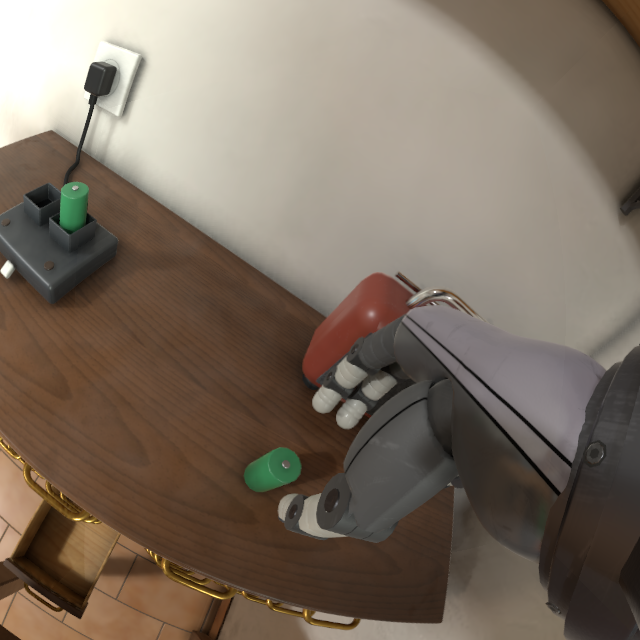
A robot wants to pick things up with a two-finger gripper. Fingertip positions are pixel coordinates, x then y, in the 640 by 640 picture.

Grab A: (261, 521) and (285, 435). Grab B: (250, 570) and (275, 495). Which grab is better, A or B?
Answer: A

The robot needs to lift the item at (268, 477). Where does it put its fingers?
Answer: [[252, 445], [281, 501]]

